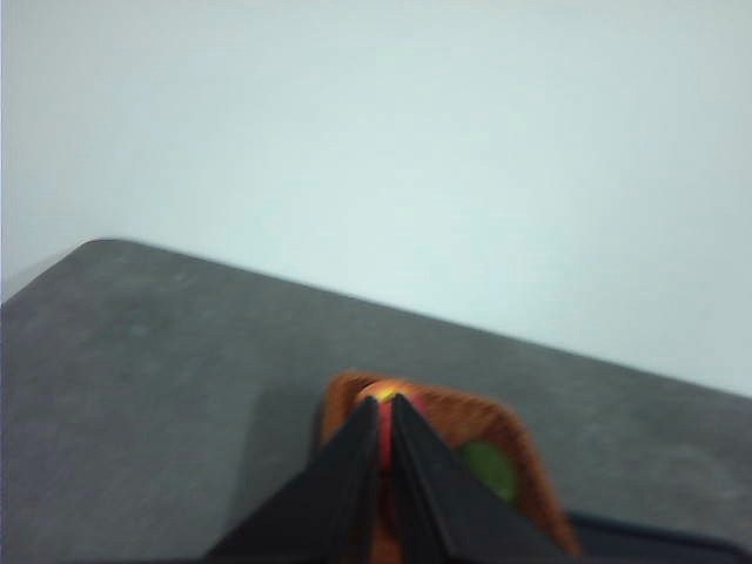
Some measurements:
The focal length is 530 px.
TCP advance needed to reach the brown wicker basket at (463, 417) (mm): 343
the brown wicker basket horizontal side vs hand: right
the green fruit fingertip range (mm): 356
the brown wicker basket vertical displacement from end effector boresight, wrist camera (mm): down by 239
